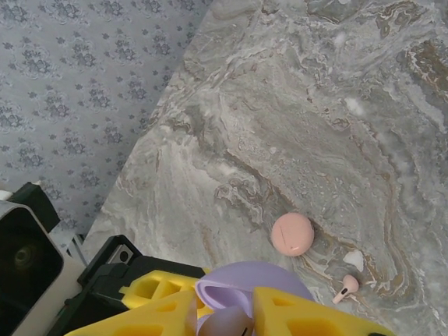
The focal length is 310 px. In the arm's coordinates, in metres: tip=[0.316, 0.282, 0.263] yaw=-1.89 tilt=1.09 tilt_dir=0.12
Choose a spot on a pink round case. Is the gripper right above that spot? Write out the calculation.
Pink round case: at (292, 232)
Where the gripper would land: (227, 303)
Offset right in the picture ≈ -0.081 m, after correcting for the viewing angle (in raw pixels, the point is right of the landing spot)
Offset up in the picture ≈ 0.103 m
Picture right, in the arm's axes = (cos(yaw), sin(yaw)) = (cos(-1.89), sin(-1.89)) = (-0.314, -0.949)
Picture up, in the arm's axes = (-sin(yaw), cos(yaw)) = (0.949, -0.314)
Move = offset right × picture right + offset up × picture up = -0.081 × (-0.314, -0.949) + 0.103 × (0.949, -0.314) = (0.123, 0.045) m
Target = tip + move = (0.316, 0.282) + (0.123, 0.045) = (0.439, 0.327) m
Distance to move = √(0.123² + 0.045²) = 0.131 m
Lined up (within 0.02 m)? 0.131 ≥ 0.02, so no
